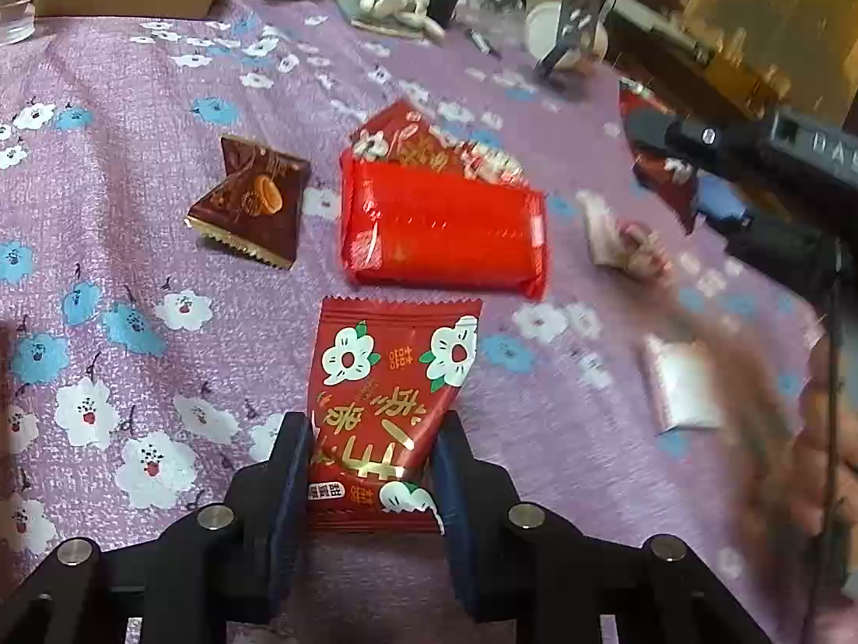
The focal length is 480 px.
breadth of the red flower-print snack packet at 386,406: 3.5 centimeters
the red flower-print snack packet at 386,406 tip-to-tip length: 5.8 centimeters
